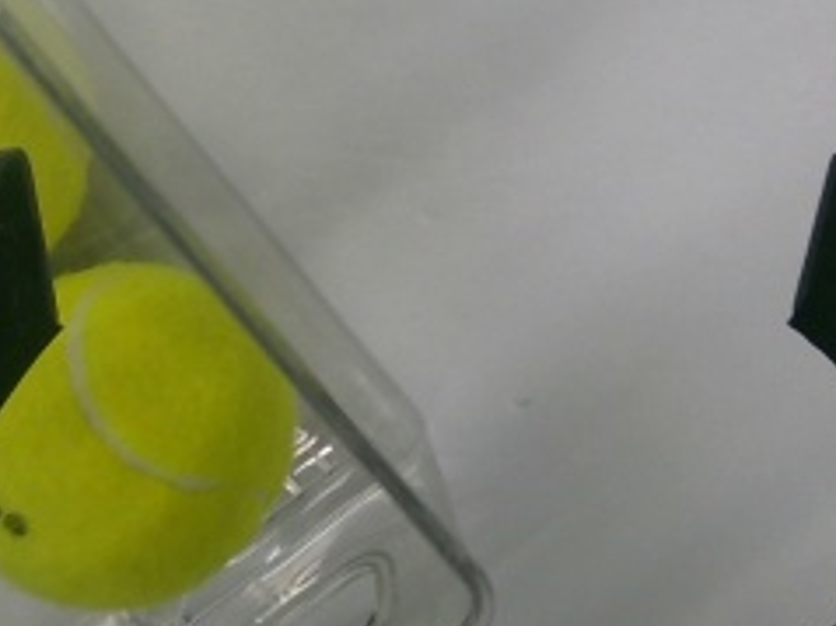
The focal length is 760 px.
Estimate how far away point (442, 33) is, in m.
0.184
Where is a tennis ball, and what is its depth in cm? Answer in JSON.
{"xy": [117, 484], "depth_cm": 13.0}
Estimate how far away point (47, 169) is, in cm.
13.5
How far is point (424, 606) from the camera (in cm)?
20.5
